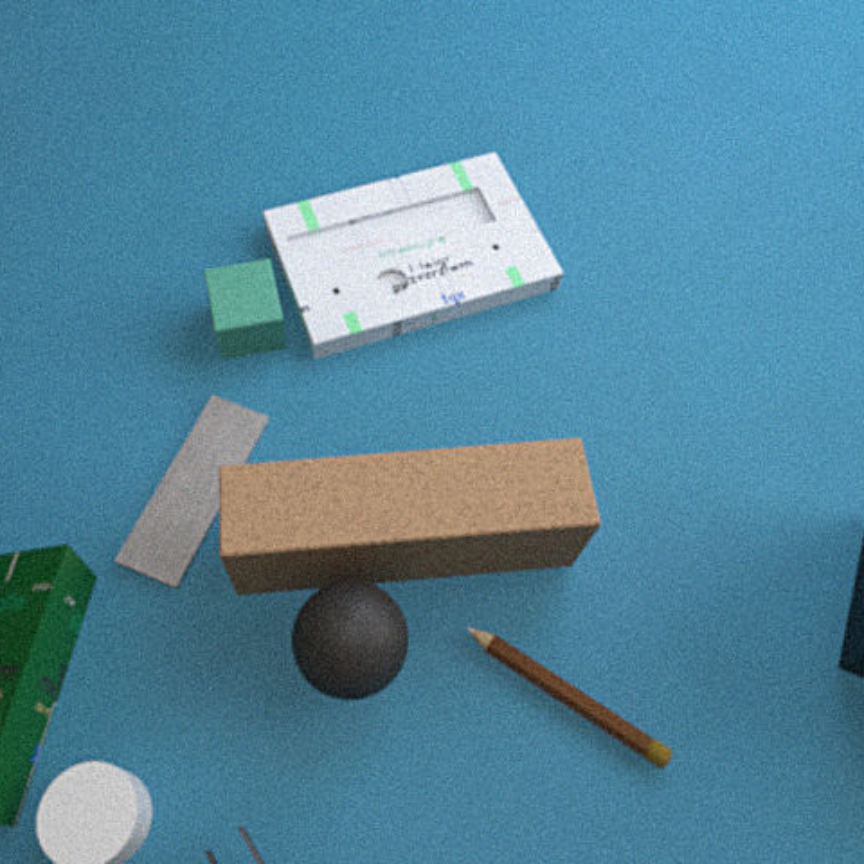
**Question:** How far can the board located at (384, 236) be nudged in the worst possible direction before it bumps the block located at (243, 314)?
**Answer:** ~7 mm

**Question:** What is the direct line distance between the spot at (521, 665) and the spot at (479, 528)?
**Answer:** ~60 mm

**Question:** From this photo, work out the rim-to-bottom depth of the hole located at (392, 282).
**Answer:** ~3 mm

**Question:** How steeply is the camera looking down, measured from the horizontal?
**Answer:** ~62 deg

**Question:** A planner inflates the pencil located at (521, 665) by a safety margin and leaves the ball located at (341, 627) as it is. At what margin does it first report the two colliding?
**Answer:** ~27 mm

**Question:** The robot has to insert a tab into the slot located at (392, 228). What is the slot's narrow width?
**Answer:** ~23 mm

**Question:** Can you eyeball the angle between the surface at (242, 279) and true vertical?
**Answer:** ~90 deg

